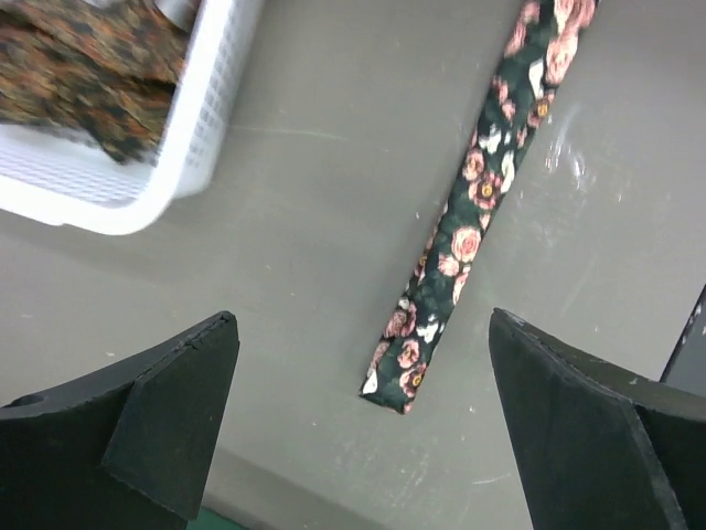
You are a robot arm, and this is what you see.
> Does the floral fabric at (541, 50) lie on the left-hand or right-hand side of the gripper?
Right
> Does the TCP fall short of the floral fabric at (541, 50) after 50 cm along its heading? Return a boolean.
False
